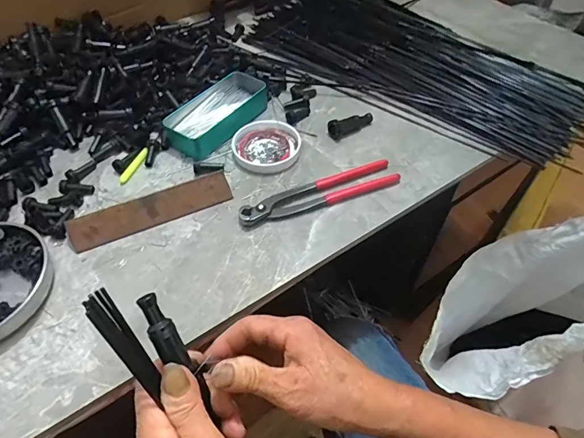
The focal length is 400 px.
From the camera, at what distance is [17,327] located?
0.387 metres

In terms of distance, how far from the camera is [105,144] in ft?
1.791

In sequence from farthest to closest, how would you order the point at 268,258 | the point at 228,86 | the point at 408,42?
the point at 408,42 > the point at 228,86 > the point at 268,258

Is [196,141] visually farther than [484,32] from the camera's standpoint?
No

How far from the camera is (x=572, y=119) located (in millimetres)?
566

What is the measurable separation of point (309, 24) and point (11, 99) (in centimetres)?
48.6

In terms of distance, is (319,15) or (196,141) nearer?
(196,141)

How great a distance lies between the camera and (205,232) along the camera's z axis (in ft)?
1.505

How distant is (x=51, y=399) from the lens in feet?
1.144

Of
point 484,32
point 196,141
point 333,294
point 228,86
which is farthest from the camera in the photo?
point 333,294

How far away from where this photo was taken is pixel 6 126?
1.767ft

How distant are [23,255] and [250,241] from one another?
0.241 meters

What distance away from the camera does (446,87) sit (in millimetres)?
615

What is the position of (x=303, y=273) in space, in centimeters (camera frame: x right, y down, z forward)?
(1.2, 5.8, 42.5)

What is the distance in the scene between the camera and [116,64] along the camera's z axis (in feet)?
2.007

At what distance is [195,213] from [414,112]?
0.352m

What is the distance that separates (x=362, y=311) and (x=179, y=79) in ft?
2.608

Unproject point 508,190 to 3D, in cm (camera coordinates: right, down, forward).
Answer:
(74.0, -9.8, 138.5)

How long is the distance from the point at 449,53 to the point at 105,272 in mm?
594

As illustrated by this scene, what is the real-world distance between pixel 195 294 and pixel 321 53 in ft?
1.562

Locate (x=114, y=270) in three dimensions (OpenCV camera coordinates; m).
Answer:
(-0.188, 0.054, 0.429)

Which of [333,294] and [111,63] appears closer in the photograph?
[111,63]

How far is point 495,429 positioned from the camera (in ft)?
0.914
